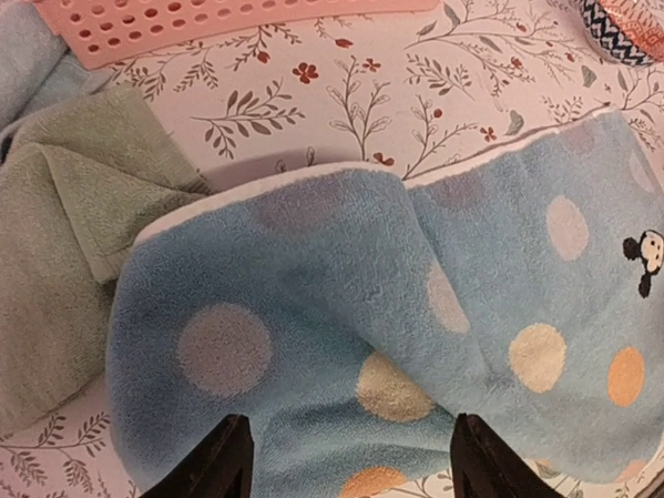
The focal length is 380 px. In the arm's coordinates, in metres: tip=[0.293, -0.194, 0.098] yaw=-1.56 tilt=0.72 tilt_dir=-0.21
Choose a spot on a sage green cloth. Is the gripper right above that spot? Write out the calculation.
Sage green cloth: at (94, 170)
Going straight down, the gripper lands at: (321, 395)
Gap right in the image ~ -0.118 m
Gap up in the image ~ 0.100 m
Image right, in the arm's axes = (cos(yaw), sin(yaw)) = (cos(-1.56), sin(-1.56)) = (0.011, -1.000)
Image up, in the arm's axes = (-sin(yaw), cos(yaw)) = (1.000, 0.011)
Move = gap right * image right + gap up * image up = -0.118 * (0.011, -1.000) + 0.100 * (1.000, 0.011) = (0.099, 0.119) m
Target = tip + move = (0.293, -0.194) + (0.099, 0.119) = (0.392, -0.075) m
Length of the move = sqrt(0.099**2 + 0.119**2) = 0.155 m
Lined up (within 0.02 m)? 0.155 >= 0.02, so no
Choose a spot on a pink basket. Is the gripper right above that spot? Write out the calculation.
Pink basket: at (109, 21)
Going straight down, the gripper lands at: (321, 395)
Gap right in the image ~ -0.138 m
Gap up in the image ~ 0.196 m
Image right, in the arm's axes = (cos(yaw), sin(yaw)) = (cos(-1.56), sin(-1.56)) = (0.011, -1.000)
Image up, in the arm's axes = (-sin(yaw), cos(yaw)) = (1.000, 0.011)
Move = gap right * image right + gap up * image up = -0.138 * (0.011, -1.000) + 0.196 * (1.000, 0.011) = (0.194, 0.140) m
Target = tip + move = (0.293, -0.194) + (0.194, 0.140) = (0.487, -0.054) m
Length of the move = sqrt(0.194**2 + 0.140**2) = 0.239 m
Lined up (within 0.02 m)? 0.239 >= 0.02, so no
